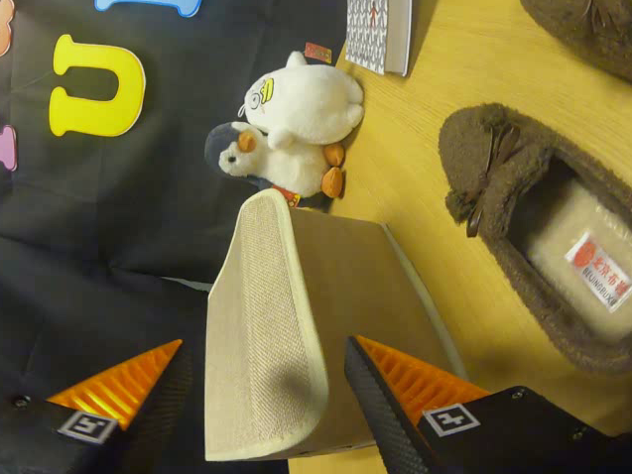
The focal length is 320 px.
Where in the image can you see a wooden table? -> x=494, y=57
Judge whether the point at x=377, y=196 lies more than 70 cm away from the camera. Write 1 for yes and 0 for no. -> 0
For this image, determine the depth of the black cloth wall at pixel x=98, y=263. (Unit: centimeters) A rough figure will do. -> 91 cm.
